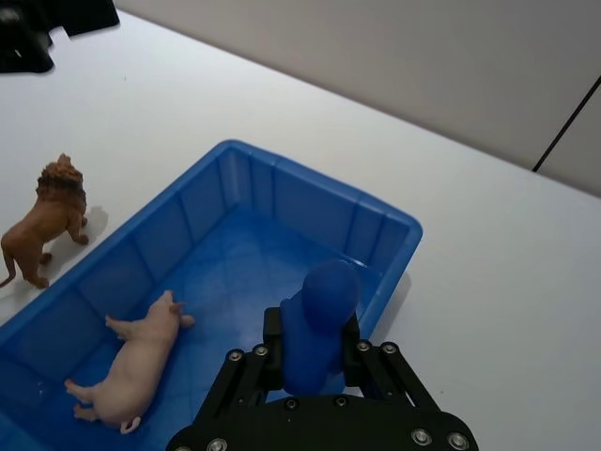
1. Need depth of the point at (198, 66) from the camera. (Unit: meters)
0.52 meters.
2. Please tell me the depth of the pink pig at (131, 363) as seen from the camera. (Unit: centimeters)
24 centimeters.
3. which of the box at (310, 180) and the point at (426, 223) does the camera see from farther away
The point at (426, 223).
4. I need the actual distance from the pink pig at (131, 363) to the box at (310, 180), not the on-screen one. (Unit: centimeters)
18 centimeters.
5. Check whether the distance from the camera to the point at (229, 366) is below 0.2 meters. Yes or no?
Yes.
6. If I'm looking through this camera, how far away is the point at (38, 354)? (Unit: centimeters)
23 centimeters.
